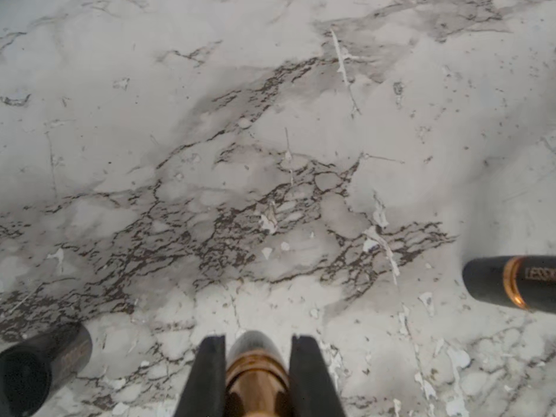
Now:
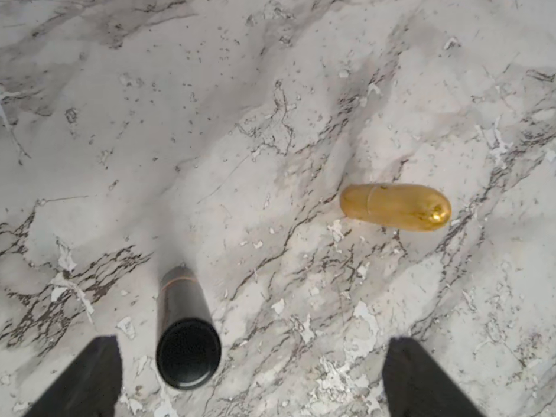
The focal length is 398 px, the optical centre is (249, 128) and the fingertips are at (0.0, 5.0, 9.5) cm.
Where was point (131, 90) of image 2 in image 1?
[450, 81]
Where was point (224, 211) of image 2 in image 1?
[527, 218]
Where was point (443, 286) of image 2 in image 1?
out of view
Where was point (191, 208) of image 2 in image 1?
[496, 204]
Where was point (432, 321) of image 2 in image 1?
out of view
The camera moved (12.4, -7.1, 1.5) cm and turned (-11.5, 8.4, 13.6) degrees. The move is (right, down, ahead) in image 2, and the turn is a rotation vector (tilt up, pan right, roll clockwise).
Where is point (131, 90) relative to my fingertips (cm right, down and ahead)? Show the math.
Match in image 1: (450, 81)
Lens distortion: small
Without the rotation = (450, 81) rotated by (11.5, -8.4, -13.6) degrees = (365, -37)
Disparity in x = 365 - 131 = 234 px
Pixels from centre = 365 - 249 = 116 px
Depth = (focal length × move right - pixels from centre × move ahead) / disparity = (398 × 12.4 - 116 × 1.5) / 234 = (4935.2 - 174) / 234 = 4761.2 / 234 = 20.3 cm
Right of the camera ≈ -6.1 cm
Down from the camera ≈ -1.8 cm
From the fingertips = (right, down, depth) - fingertips = (-6.1, -1.8, 20.3) - (0.0, 5.0, 9.5) = (-6.1, -6.8, 10.8) cm
Would closing now pinch that exact spot? no
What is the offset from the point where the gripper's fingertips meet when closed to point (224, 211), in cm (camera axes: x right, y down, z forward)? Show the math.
Match in image 1: (527, 218)
Lens distortion: small
Without the rotation = (527, 218) rotated by (11.5, -8.4, -13.6) degrees = (449, 79)
Disparity in x = 449 - 224 = 225 px
Pixels from centre = 449 - 249 = 200 px
Depth = (focal length × move right - pixels from centre × move ahead) / disparity = (398 × 12.4 - 200 × 1.5) / 225 = (4935.2 - 300) / 225 = 4635.2 / 225 = 20.6 cm
Right of the camera ≈ -1.3 cm
Down from the camera ≈ 4.0 cm
From the fingertips = (right, down, depth) - fingertips = (-1.3, 4.0, 20.6) - (0.0, 5.0, 9.5) = (-1.3, -1.0, 11.1) cm
Would closing now pinch that exact spot? no
